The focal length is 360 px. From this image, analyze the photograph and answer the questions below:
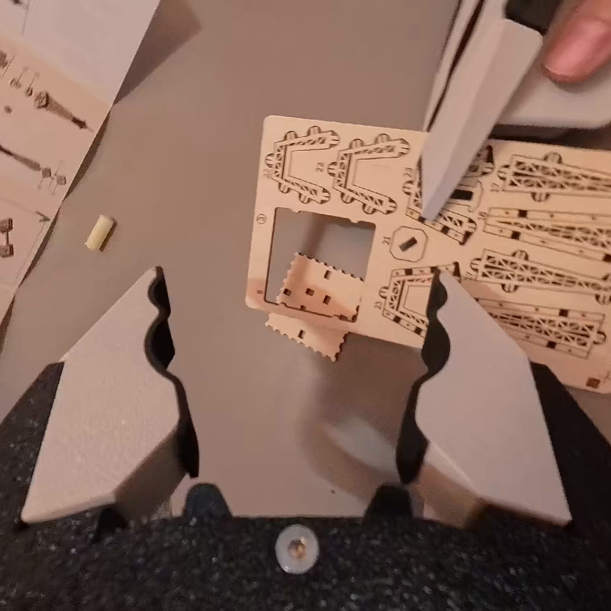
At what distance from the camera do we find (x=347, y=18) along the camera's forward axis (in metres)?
0.203

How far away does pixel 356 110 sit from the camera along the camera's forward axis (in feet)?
0.653

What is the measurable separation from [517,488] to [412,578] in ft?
0.089

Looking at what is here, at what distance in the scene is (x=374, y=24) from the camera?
0.647 feet

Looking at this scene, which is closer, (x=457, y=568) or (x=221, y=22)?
(x=457, y=568)

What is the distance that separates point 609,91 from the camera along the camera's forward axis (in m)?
0.123

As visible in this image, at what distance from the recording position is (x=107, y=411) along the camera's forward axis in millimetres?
74

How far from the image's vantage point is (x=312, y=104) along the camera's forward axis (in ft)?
0.684

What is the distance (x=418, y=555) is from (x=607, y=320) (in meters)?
0.144

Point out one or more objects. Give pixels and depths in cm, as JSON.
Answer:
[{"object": "grey table", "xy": [289, 38], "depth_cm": 21.6}, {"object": "small cream cylinder", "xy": [99, 232], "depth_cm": 25.6}]

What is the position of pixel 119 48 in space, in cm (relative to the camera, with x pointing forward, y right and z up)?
(23.7, -12.5, 17.2)

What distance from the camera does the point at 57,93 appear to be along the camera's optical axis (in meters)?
0.249

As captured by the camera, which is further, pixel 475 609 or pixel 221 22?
pixel 221 22

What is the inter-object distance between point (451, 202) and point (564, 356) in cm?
8.1

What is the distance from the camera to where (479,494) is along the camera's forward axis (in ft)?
0.201

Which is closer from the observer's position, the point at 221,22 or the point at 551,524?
the point at 551,524

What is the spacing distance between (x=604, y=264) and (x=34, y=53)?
0.348 meters

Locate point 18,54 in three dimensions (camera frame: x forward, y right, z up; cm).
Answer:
(23.4, -19.1, 16.7)
